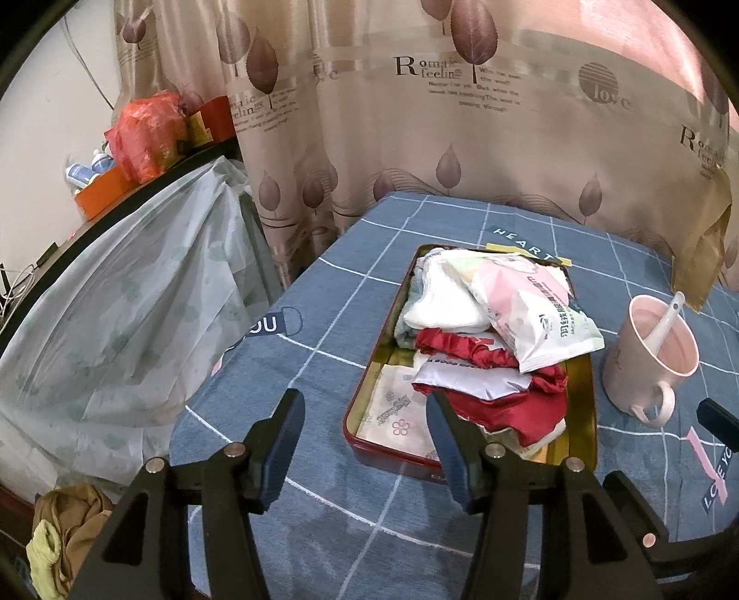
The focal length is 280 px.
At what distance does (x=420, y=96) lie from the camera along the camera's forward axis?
38.5cm

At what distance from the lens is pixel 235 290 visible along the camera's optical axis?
0.63 meters

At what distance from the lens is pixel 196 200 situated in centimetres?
54.2

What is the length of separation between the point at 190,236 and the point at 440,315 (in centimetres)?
59.2

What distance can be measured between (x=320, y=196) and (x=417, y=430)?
0.63 m

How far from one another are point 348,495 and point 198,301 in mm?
591

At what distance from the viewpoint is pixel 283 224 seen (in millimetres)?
612

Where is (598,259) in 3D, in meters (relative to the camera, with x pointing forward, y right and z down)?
(0.328, 0.368, -0.092)

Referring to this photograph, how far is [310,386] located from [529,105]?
527 mm

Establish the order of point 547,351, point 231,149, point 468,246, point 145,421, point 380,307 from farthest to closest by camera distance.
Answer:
point 231,149 > point 145,421 > point 468,246 > point 380,307 > point 547,351

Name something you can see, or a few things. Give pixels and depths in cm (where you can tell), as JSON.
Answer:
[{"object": "silvery pouch", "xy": [470, 381], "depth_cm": 16.3}, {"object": "red satin cloth", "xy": [499, 406], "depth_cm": 15.6}, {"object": "red tin", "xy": [397, 453], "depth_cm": 15.5}, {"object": "pink mug", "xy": [647, 360]}, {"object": "white towel", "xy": [444, 305], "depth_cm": 22.2}, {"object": "pink-and-white wipes packet", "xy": [530, 305], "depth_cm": 16.3}]

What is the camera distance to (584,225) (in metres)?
0.41

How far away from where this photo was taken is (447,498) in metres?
0.17

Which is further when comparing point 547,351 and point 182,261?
point 182,261

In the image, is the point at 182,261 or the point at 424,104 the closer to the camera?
the point at 424,104

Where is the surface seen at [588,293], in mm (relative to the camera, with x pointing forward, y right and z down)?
(284, 290, -32)

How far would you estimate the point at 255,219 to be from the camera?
2.202ft

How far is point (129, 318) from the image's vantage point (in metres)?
0.45
